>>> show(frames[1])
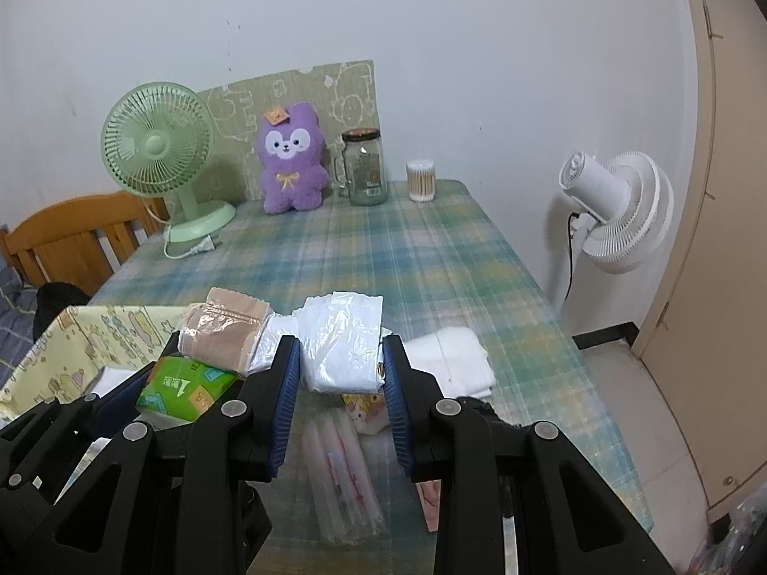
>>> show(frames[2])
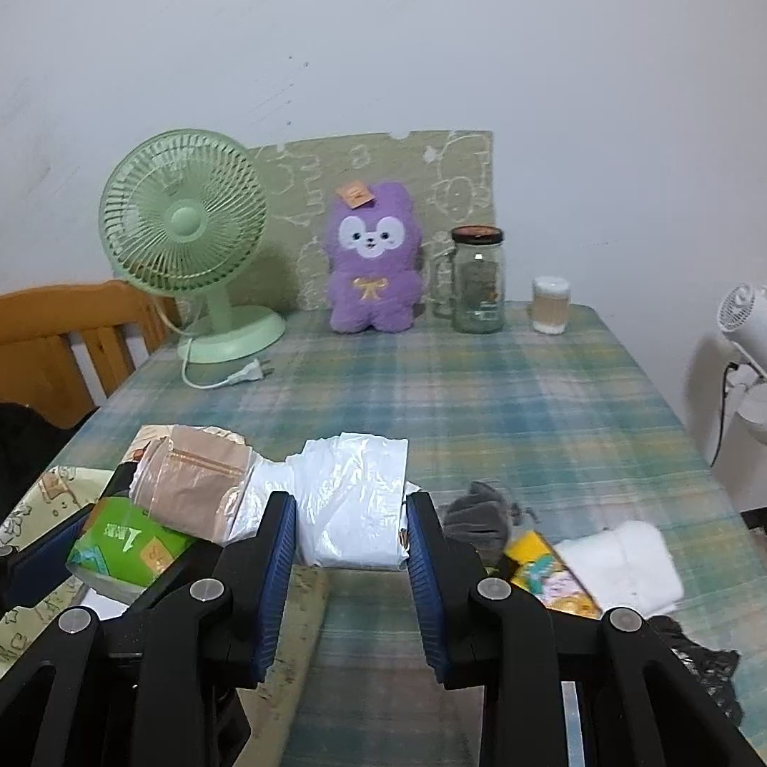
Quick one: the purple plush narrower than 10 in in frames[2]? yep
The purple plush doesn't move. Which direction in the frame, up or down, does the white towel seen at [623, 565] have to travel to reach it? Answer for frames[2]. up
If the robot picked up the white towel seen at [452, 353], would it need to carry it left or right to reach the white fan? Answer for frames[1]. right
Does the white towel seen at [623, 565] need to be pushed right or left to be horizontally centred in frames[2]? left
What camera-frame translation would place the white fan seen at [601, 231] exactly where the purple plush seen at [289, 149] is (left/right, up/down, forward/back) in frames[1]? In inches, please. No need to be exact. 26 to the left, then 6 up, then 2 forward
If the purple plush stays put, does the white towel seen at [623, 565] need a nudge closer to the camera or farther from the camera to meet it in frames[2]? farther
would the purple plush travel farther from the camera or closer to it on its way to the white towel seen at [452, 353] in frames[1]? closer
